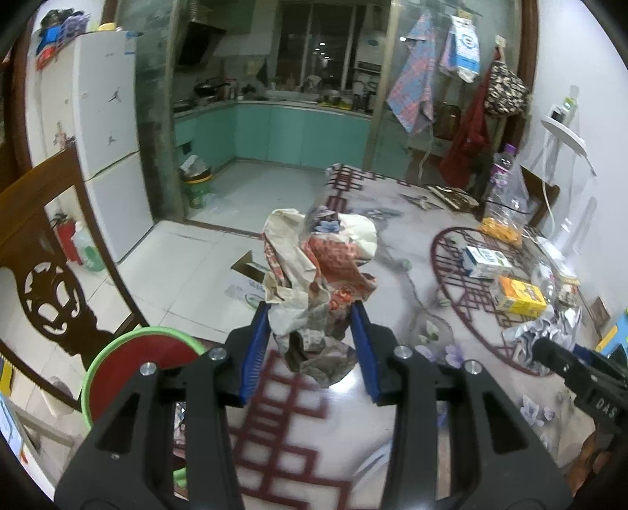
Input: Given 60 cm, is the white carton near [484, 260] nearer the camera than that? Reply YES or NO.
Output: YES
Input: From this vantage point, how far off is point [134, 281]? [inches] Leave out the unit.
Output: 45
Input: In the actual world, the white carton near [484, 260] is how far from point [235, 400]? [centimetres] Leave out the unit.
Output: 47
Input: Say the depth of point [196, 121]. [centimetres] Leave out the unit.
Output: 171
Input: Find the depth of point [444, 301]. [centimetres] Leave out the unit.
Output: 33
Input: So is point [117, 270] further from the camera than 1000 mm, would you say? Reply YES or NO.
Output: NO
